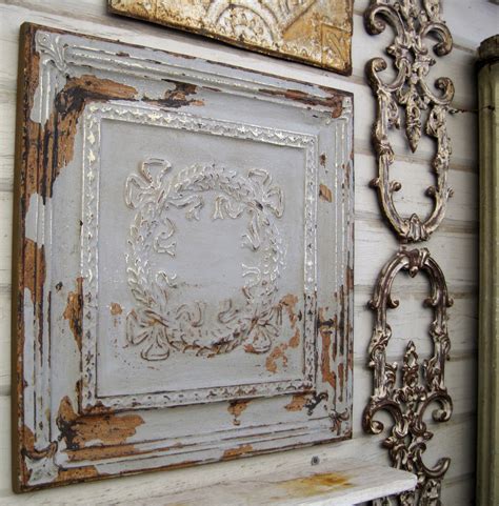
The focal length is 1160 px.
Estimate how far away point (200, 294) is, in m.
1.742
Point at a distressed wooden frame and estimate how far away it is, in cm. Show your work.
Location: (68, 277)
Edge pixels: (147, 49), (170, 466)
Size in pixels = √((170 - 147)² + (466 - 49)²) = 418 px
True size ≈ 59.3 cm
Depth = focal length · true size / size in pixels = 1160 · 59.3 / 418 = 164.6 cm
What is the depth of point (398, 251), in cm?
200.9
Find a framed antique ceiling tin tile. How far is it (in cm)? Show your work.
Location: (174, 261)
Edge pixels: (171, 56), (177, 466)
Size in pixels = √((177 - 171)² + (466 - 56)²) = 410 px
True size ≈ 60.7 cm
Depth = focal length · true size / size in pixels = 1160 · 60.7 / 410 = 171.7 cm
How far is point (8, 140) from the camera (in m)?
1.587
